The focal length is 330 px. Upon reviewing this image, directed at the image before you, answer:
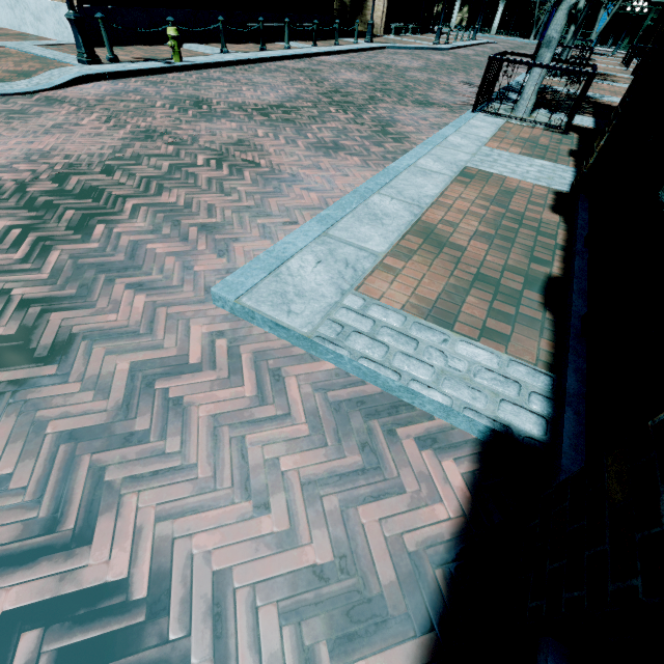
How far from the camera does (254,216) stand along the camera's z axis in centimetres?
366

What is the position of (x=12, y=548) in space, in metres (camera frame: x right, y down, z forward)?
(-1.37, 0.93, 1.42)

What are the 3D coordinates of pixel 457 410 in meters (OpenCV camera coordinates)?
(0.73, 0.46, 1.93)

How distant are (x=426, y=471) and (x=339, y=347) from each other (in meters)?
0.90

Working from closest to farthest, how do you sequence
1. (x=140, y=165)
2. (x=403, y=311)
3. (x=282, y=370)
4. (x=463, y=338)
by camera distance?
1. (x=282, y=370)
2. (x=463, y=338)
3. (x=403, y=311)
4. (x=140, y=165)

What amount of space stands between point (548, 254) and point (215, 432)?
349 centimetres

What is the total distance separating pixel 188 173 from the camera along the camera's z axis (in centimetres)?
430

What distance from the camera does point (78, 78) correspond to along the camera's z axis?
6.98 m

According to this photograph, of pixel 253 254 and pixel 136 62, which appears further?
pixel 136 62

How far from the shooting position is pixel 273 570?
4.74 ft

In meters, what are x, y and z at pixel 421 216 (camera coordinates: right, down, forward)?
(1.01, -1.30, 3.74)

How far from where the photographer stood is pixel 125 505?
5.16 ft

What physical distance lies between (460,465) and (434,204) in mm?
3146

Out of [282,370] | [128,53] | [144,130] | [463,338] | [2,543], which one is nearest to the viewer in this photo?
[2,543]

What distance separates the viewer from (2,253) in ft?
9.27

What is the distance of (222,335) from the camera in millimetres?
2381

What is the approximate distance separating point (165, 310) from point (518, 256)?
3241 millimetres

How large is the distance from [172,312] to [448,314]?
2.10 metres

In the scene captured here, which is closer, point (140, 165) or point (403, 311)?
point (403, 311)

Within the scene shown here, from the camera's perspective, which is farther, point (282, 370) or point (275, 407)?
point (282, 370)

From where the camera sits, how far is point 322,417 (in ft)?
6.52

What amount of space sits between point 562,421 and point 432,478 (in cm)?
82

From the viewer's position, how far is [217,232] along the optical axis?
3.35 meters
